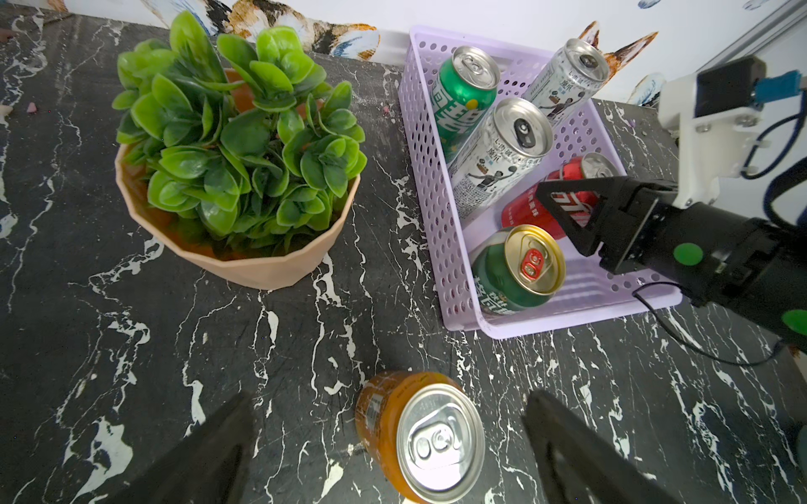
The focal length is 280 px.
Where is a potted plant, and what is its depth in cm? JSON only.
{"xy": [239, 163], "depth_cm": 15.0}
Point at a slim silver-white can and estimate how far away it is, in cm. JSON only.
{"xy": [576, 72], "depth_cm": 28.0}
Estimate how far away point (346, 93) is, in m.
0.178
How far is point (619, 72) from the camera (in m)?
0.522
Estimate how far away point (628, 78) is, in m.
0.538
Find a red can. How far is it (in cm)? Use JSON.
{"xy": [522, 211], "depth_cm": 32.7}
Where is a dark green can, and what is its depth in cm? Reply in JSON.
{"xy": [517, 263], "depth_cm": 21.7}
